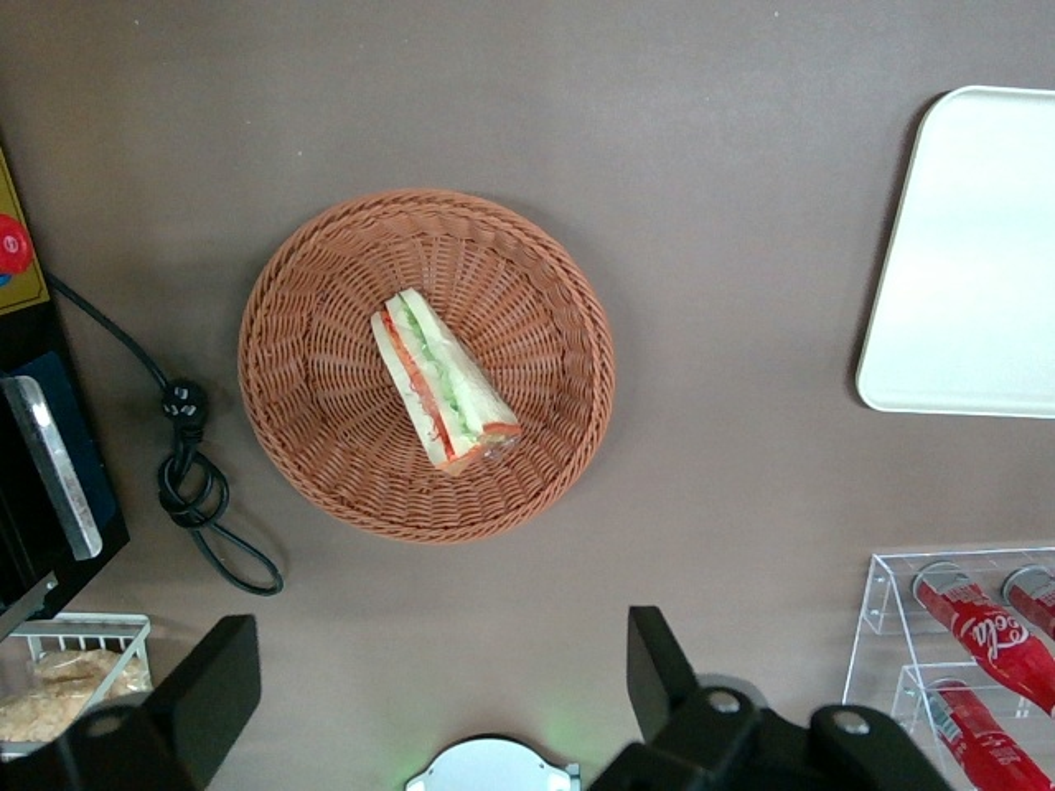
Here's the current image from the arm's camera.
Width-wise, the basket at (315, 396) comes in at twenty-nine centimetres.
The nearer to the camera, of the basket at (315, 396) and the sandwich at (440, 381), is the sandwich.
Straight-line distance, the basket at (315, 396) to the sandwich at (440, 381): fifteen centimetres.
